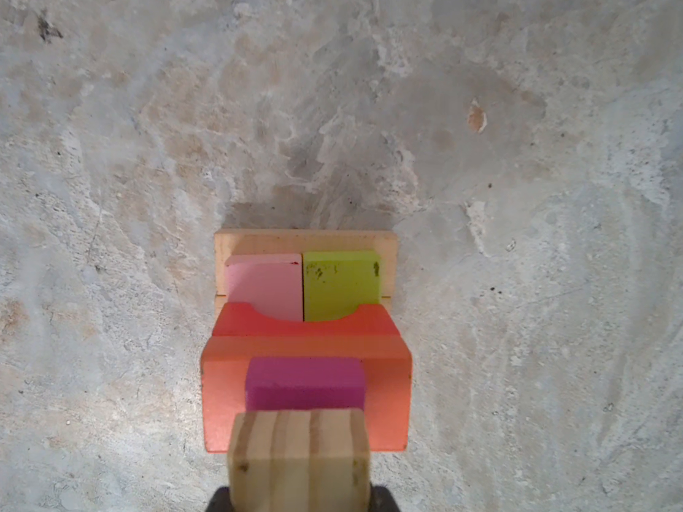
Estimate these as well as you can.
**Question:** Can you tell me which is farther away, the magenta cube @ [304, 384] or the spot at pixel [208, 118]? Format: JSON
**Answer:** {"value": "spot at pixel [208, 118]"}

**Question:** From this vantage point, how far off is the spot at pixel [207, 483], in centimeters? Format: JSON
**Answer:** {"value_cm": 20.0}

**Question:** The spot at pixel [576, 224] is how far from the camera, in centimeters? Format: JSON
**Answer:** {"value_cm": 19.4}

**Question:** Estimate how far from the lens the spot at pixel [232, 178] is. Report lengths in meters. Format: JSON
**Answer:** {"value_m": 0.174}

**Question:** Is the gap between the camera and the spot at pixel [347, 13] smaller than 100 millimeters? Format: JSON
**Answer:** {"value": false}

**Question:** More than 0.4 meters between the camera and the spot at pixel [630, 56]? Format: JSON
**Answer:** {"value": false}

